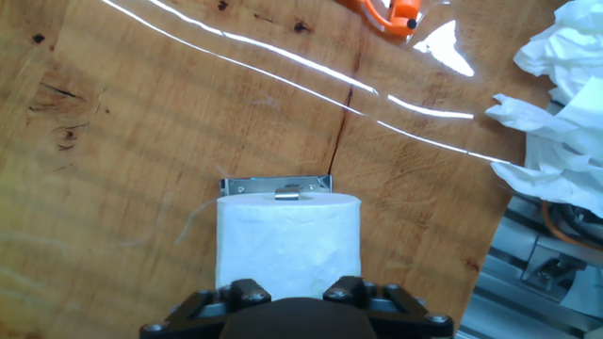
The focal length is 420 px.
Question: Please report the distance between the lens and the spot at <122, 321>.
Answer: 38.4 cm

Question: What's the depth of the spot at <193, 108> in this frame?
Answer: 38.9 cm

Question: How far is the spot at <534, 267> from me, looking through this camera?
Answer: 40.6 cm

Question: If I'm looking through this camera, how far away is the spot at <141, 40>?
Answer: 38.5 cm

